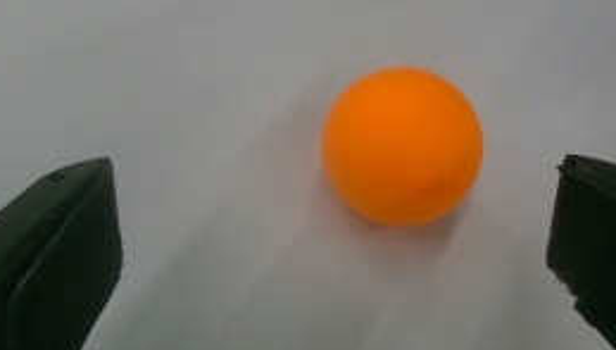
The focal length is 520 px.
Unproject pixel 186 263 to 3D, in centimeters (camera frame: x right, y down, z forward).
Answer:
(-3.0, 2.2, 12.8)

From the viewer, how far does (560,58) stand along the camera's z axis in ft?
0.62

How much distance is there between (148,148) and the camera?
0.14m

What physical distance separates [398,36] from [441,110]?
72 mm

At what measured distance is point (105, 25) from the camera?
16.2cm

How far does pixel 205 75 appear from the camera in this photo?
0.16 metres

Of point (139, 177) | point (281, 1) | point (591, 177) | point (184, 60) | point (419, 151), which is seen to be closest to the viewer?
point (591, 177)

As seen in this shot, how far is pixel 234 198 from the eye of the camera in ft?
0.46

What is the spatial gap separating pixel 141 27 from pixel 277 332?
0.11 m

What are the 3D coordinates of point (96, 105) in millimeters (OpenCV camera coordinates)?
(-62, -20, 146)

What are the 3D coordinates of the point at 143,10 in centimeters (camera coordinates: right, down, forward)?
(-5.5, -5.5, 16.8)

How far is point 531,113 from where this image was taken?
0.570ft

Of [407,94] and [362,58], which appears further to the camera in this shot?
[362,58]

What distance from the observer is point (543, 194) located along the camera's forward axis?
0.16 m

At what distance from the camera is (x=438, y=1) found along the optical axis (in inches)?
7.70

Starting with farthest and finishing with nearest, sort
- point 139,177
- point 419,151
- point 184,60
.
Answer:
point 184,60 → point 139,177 → point 419,151

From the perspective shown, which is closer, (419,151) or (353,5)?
(419,151)

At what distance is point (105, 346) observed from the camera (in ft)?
0.38

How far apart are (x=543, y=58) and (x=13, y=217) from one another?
0.18 meters

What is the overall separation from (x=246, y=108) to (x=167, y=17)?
1.77 inches

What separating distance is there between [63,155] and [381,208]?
8.6cm

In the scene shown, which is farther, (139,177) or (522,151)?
(522,151)
